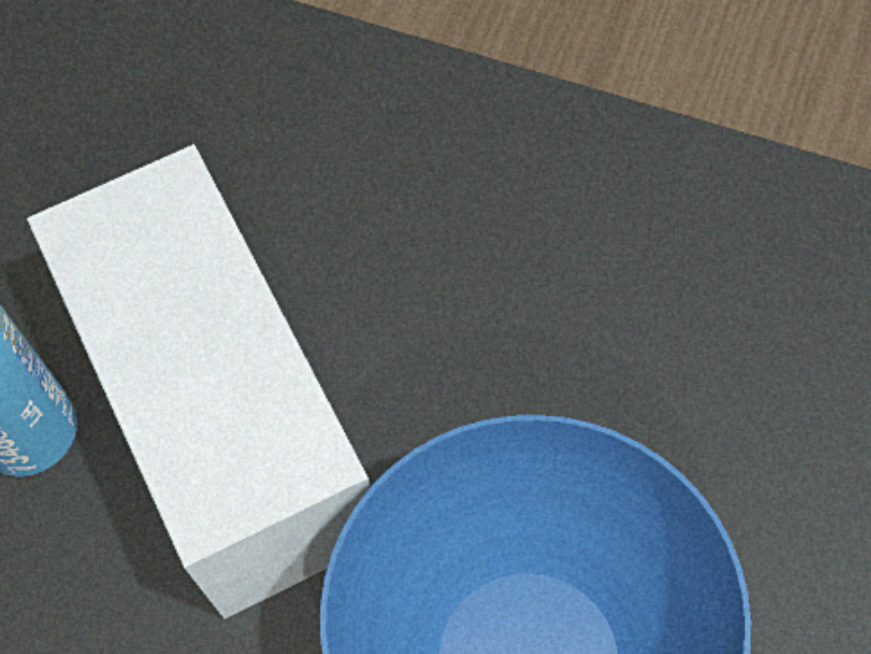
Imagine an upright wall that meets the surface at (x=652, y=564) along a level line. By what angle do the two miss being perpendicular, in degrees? 59
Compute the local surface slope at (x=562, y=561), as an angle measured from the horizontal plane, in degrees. 48
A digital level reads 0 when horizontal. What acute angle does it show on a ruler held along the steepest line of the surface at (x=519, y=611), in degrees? 0
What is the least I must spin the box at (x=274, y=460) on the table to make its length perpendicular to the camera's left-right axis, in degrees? 22
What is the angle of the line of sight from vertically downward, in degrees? 26
